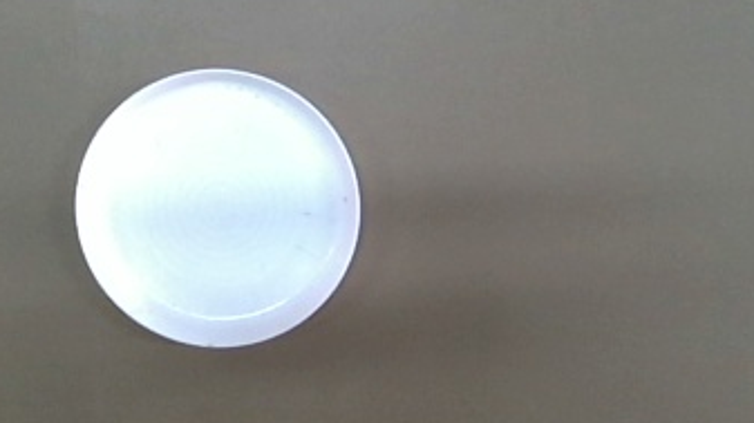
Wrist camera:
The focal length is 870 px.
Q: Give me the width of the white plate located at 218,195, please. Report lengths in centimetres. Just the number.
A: 18.5
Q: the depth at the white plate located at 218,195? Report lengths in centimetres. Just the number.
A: 57.9
